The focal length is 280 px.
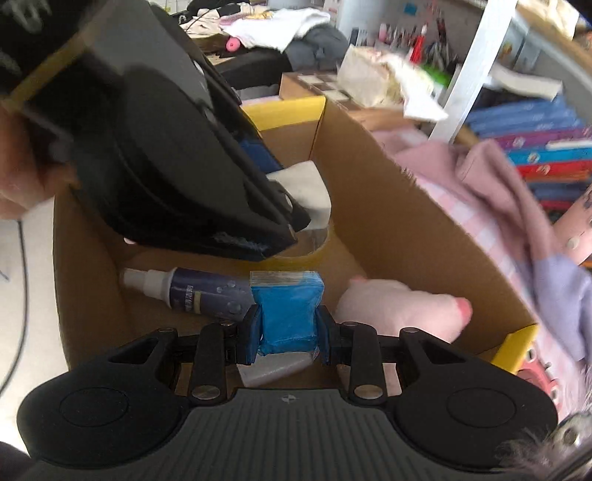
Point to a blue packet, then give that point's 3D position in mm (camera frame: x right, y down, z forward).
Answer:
(287, 307), at (0, 29, 130)

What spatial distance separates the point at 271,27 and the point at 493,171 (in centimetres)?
52.1

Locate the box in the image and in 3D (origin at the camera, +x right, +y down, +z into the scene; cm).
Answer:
(389, 207), at (7.5, -2.9, 19.3)

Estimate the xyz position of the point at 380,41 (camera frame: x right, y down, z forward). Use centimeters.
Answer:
(24.6, -53.9, 54.9)

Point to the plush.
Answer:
[400, 307]

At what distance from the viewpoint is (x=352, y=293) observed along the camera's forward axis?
186 millimetres

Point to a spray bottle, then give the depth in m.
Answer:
(192, 291), 0.186 m

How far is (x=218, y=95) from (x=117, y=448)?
5.84 inches

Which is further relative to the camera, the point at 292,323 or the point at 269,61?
the point at 269,61

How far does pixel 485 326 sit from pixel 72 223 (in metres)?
0.27

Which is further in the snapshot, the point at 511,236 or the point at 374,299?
the point at 511,236

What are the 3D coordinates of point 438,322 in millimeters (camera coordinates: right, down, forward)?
(80, 40, 127)

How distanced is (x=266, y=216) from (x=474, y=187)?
34.7 cm

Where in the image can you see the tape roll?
(315,244)

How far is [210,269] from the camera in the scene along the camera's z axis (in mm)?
229

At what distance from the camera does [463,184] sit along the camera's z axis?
0.33 metres

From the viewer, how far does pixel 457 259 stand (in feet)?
0.50

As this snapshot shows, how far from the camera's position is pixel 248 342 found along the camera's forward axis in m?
0.10

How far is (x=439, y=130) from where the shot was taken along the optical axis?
16.15 inches

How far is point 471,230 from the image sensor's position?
0.32m

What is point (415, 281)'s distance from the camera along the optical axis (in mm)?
190

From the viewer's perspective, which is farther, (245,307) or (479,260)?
(245,307)
